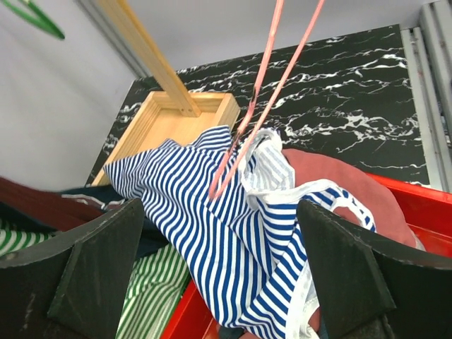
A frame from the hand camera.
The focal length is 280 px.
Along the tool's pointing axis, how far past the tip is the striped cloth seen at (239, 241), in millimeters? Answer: 60mm ahead.
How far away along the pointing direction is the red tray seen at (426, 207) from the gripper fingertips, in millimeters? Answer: Around 96mm forward.
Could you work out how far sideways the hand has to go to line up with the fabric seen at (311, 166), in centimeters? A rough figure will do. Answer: Probably 10cm to the right.
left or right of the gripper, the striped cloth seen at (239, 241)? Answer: Right, I think.
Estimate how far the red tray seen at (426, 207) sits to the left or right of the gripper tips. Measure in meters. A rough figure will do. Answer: 0.24m to the right, roughly.
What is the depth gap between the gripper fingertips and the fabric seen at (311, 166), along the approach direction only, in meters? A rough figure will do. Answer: Around 0.14m forward.
